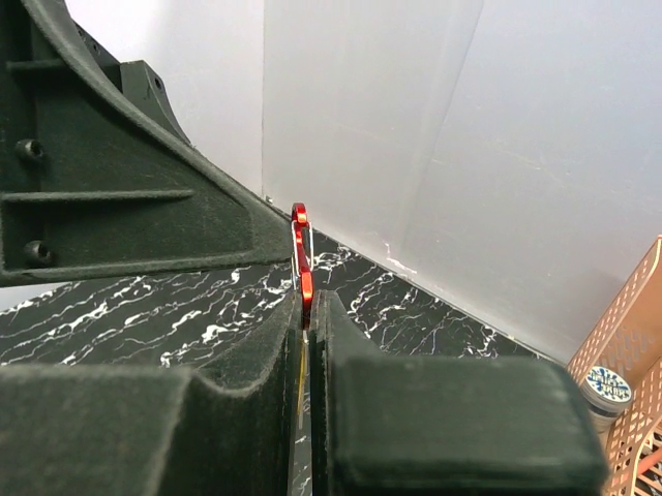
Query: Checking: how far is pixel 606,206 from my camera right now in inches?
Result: 22.5 inches
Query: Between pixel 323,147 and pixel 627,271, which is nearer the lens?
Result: Pixel 627,271
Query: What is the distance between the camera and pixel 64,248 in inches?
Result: 4.9 inches
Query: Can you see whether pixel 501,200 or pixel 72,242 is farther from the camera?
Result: Pixel 501,200
